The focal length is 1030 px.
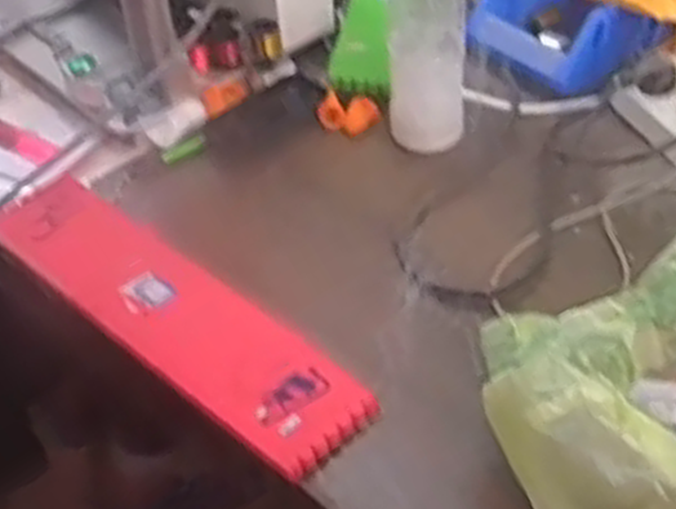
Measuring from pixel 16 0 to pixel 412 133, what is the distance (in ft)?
1.29

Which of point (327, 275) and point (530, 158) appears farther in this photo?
point (530, 158)

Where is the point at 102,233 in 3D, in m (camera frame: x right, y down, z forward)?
(-0.176, -0.015, 0.802)

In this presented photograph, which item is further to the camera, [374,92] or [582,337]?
[374,92]

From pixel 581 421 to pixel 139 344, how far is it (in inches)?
12.70

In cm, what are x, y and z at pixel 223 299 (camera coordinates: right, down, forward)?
(-8.0, 3.2, 74.7)

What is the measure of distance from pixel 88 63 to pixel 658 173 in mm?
482

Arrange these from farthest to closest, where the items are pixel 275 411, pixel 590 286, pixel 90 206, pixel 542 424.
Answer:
pixel 90 206
pixel 590 286
pixel 275 411
pixel 542 424

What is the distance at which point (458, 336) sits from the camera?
2.353ft

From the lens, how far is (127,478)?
1251mm

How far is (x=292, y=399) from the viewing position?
0.67m

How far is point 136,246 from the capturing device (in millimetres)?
790

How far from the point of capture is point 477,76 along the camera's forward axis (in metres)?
0.94

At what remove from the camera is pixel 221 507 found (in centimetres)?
127.7

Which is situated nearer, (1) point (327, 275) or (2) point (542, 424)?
(2) point (542, 424)

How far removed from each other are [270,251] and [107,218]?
13.2 cm

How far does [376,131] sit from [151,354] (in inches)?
11.46

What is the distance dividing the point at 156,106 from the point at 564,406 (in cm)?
49.4

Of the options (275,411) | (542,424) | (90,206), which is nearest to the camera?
(542,424)

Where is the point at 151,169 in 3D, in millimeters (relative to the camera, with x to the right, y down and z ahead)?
(-152, -69, 874)

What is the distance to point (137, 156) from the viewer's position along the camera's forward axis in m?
0.89

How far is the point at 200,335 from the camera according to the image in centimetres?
72.3

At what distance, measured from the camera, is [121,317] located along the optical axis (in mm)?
739
